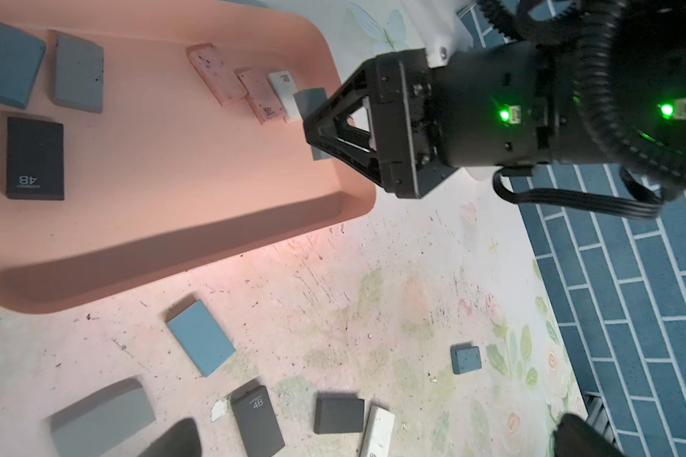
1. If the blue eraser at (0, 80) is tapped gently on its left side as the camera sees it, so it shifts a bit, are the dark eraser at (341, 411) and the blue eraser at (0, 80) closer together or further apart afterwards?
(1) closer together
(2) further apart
(1)
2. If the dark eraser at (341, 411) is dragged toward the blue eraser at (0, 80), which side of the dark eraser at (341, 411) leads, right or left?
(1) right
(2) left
(2)
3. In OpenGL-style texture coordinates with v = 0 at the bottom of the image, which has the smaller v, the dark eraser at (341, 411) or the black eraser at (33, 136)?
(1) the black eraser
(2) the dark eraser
(2)
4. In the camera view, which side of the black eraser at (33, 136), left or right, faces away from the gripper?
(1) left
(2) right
(1)
